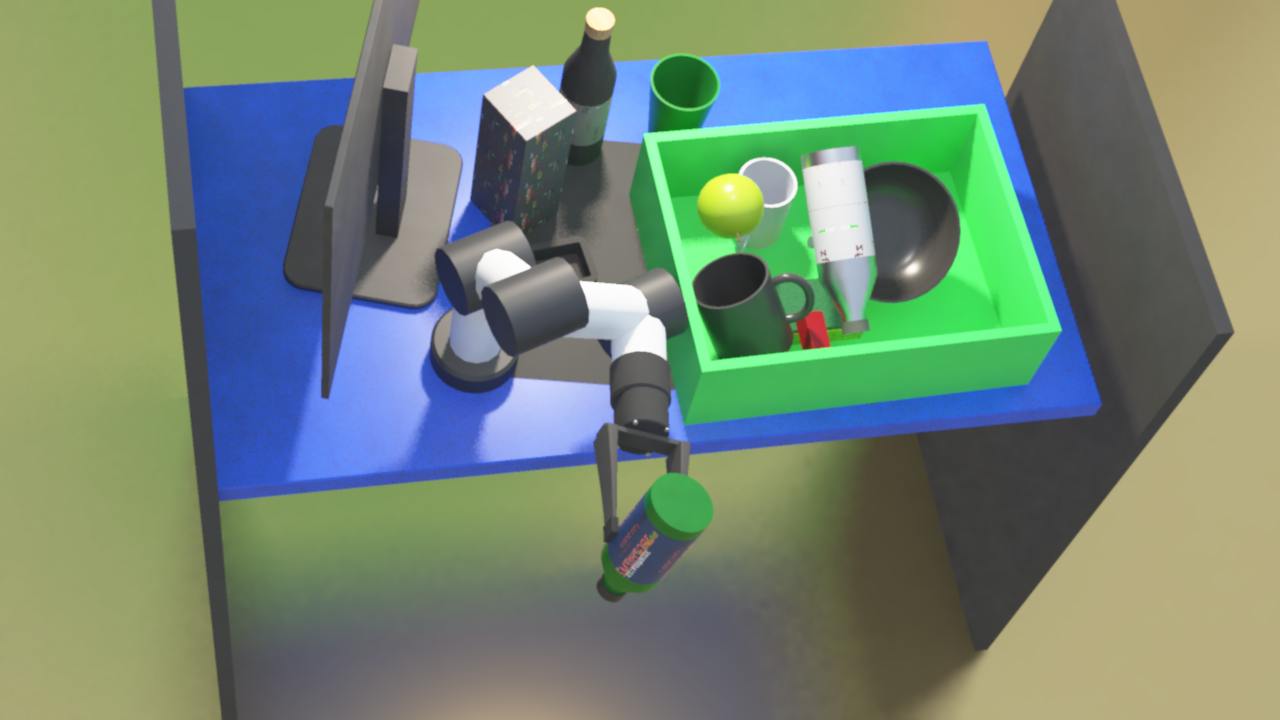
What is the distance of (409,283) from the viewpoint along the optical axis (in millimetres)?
2256

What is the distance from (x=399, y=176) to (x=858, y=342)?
54.3 cm

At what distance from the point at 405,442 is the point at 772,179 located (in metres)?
0.518

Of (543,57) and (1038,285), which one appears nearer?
(1038,285)

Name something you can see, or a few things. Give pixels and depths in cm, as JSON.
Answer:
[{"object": "cup", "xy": [681, 93], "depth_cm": 239.1}]

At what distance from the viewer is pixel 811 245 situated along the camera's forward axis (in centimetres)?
229.6

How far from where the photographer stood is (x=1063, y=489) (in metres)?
2.619

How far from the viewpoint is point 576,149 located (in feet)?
7.697

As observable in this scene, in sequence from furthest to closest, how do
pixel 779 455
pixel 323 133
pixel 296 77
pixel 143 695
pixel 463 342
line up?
pixel 296 77 → pixel 779 455 → pixel 143 695 → pixel 323 133 → pixel 463 342

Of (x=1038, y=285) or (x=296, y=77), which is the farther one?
(x=296, y=77)

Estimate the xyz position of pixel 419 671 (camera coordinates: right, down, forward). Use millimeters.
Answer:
(-304, 430, 2849)

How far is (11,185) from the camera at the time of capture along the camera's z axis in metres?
3.136

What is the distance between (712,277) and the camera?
2231 mm

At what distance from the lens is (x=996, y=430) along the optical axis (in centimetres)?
282.5

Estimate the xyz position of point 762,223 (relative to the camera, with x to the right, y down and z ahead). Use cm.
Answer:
(13.7, -15.2, 230.2)

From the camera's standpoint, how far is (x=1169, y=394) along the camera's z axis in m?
2.308

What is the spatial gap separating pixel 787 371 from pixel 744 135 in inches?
11.40

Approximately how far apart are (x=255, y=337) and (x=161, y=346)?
881mm
